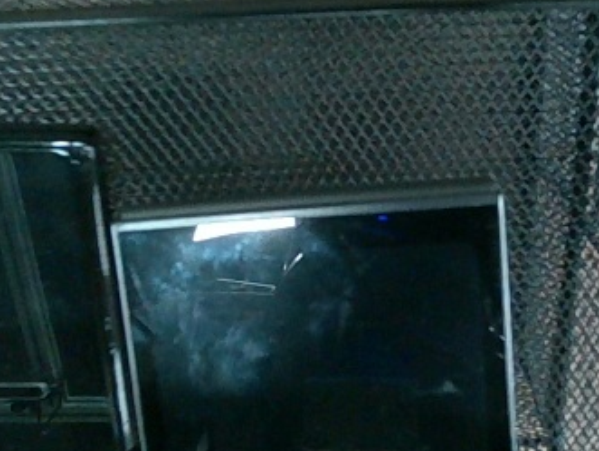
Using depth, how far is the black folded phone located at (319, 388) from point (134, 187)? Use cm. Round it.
19 centimetres
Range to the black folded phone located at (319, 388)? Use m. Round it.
0.14 metres
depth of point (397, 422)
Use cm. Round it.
14 centimetres
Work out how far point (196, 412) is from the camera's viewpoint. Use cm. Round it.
14 centimetres
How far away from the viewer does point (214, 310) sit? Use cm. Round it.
14 centimetres
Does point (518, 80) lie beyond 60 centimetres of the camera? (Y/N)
N
